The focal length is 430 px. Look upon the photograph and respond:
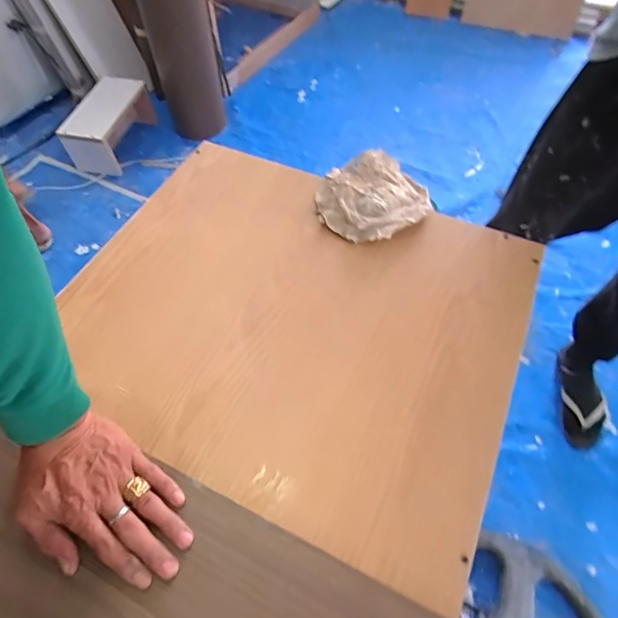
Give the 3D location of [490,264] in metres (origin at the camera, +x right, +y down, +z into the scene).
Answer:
(0.256, -0.063, 0.610)

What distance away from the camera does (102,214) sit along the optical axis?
154.0cm

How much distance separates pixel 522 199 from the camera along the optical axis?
2.493ft

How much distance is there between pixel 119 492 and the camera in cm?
42.0

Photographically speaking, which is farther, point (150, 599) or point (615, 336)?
point (615, 336)

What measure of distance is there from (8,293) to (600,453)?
4.272 ft

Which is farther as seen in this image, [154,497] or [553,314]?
[553,314]

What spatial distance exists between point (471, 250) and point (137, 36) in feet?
5.777

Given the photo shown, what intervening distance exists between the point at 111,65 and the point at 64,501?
72.92 inches

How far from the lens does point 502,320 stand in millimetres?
551

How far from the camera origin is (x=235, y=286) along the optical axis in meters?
0.629

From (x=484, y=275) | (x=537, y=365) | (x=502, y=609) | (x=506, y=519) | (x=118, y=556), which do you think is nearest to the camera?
(x=118, y=556)

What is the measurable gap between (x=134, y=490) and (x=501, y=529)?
921 millimetres

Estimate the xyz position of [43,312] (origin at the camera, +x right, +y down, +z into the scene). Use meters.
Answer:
(-0.202, 0.002, 0.329)

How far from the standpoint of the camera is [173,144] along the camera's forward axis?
5.597 feet

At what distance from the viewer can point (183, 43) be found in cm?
140.8

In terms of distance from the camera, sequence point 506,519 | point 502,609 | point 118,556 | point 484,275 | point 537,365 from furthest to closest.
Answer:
point 537,365 > point 506,519 > point 502,609 > point 484,275 > point 118,556

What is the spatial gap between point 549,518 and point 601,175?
2.666 ft

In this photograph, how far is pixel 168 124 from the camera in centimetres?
174.2

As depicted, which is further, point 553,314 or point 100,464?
point 553,314

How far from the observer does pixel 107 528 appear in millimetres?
404

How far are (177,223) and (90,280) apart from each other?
0.160 meters

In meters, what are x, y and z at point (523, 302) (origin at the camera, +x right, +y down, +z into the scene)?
(0.275, -0.008, 0.556)
